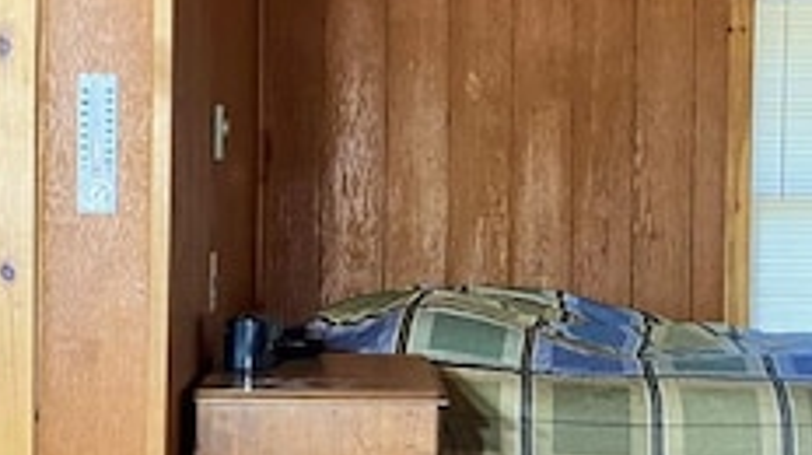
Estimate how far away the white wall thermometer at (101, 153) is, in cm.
213.1
